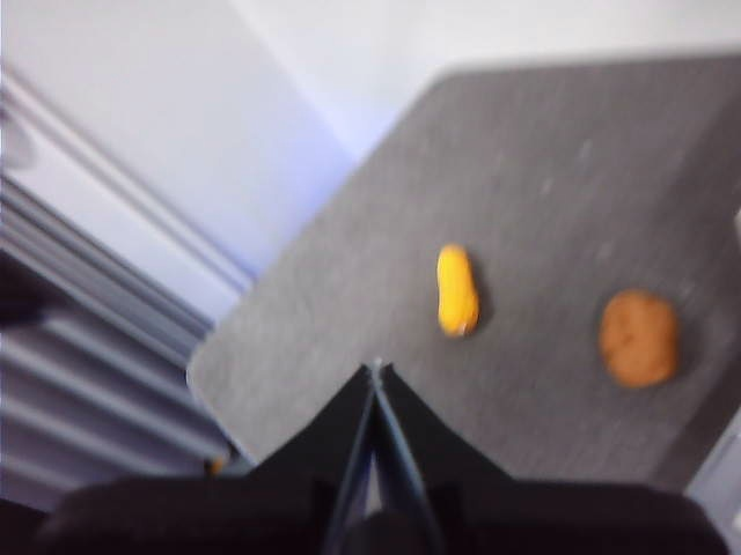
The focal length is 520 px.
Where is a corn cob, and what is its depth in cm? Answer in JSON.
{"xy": [457, 291], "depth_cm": 60.0}
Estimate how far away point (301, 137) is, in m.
1.519
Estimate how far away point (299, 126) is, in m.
1.505
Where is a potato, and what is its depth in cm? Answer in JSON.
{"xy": [638, 338], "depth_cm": 43.7}
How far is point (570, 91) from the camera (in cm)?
76.8
